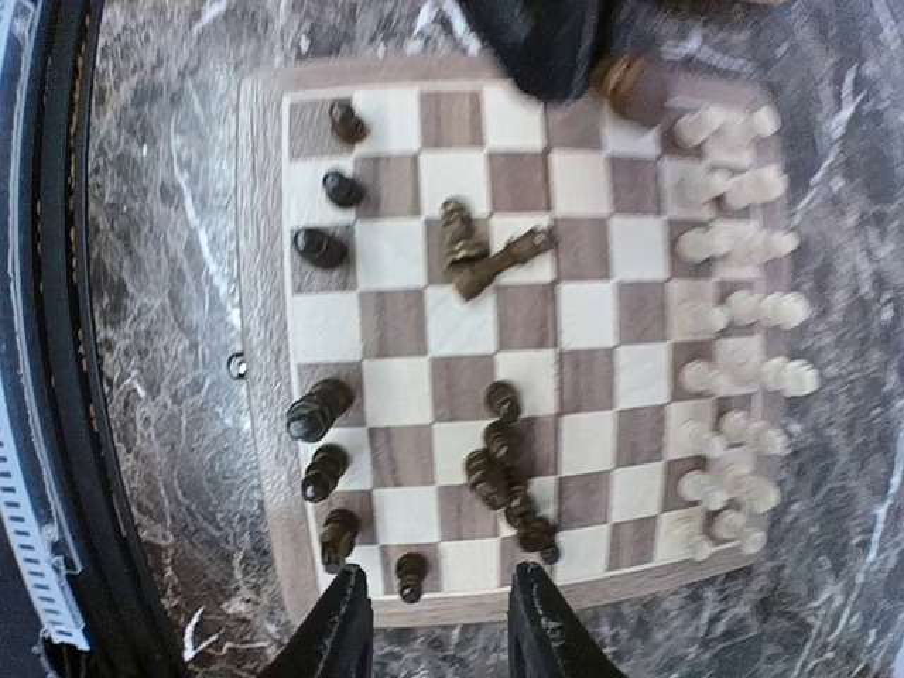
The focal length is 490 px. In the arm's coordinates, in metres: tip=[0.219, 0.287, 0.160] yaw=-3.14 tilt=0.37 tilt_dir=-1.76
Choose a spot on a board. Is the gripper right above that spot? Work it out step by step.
Board: pixel (579, 325)
Where the gripper would land: (421, 433)
Offset right in the image ≈ 0.073 m
Offset up in the image ≈ 0.048 m
Image right, in the arm's axes = (cos(yaw), sin(yaw)) = (cos(-3.14), sin(-3.14)) = (-1.000, -0.002)
Image up, in the arm's axes = (-sin(yaw), cos(yaw)) = (0.002, -1.000)
Move = offset right × image right + offset up × image up = 0.073 × (-1.000, -0.002) + 0.048 × (0.002, -1.000) = (-0.073, -0.048) m
Goal = tip + move = (0.219, 0.287) + (-0.073, -0.048) = (0.146, 0.239) m
Distance to move = √((-0.073)² + (-0.048)²) = 0.087 m
Lined up (within 0.02 m)? 0.087 ≥ 0.02, so no
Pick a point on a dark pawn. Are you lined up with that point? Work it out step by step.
Dark pawn: pixel (312, 415)
Where the gripper would land: (421, 433)
Offset right in the image ≈ -0.039 m
Offset up in the image ≈ 0.020 m
Image right, in the arm's axes = (cos(yaw), sin(yaw)) = (cos(-3.14), sin(-3.14)) = (-1.000, -0.002)
Image up, in the arm's axes = (-sin(yaw), cos(yaw)) = (0.002, -1.000)
Move = offset right × image right + offset up × image up = -0.039 × (-1.000, -0.002) + 0.020 × (0.002, -1.000) = (0.039, -0.020) m
Goal = tip + move = (0.219, 0.287) + (0.039, -0.020) = (0.258, 0.267) m
Distance to move = √(0.039² + (-0.020)²) = 0.044 m
Lined up (within 0.02 m)? 0.044 ≥ 0.02, so no
